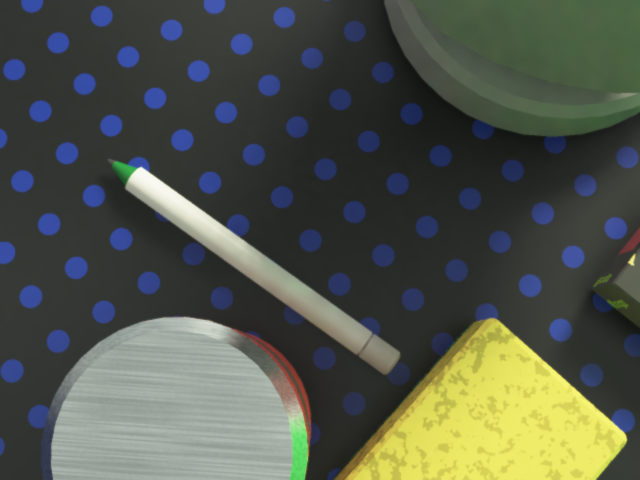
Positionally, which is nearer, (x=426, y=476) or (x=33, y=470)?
(x=426, y=476)

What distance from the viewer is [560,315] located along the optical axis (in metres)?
0.351

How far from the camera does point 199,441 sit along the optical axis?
0.237 metres

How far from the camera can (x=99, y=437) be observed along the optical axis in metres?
0.237

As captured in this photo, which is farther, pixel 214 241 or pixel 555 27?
pixel 214 241

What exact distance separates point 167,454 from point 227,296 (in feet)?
0.398

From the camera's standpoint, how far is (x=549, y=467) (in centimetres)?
30.7

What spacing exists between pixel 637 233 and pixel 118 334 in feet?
0.708

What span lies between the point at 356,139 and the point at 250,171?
46 millimetres

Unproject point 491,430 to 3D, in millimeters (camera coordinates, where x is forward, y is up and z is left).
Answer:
(308, -68, -61)

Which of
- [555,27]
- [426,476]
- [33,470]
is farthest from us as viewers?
[33,470]

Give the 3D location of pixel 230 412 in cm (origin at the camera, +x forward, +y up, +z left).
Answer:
(23.8, -4.7, 2.5)

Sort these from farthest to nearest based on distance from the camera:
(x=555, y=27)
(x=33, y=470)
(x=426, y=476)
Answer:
1. (x=33, y=470)
2. (x=426, y=476)
3. (x=555, y=27)

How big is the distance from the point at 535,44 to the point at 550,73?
2.2 centimetres

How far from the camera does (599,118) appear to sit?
0.334 metres

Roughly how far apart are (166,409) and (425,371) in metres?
0.139

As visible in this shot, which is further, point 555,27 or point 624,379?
point 624,379

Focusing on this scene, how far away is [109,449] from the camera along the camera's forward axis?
0.776 ft

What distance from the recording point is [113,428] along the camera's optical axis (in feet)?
0.778

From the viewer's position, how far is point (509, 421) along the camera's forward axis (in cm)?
30.9

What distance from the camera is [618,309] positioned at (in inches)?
13.75

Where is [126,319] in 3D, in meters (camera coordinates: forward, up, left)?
(0.351, -0.032, 0.078)

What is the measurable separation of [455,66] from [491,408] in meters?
0.128
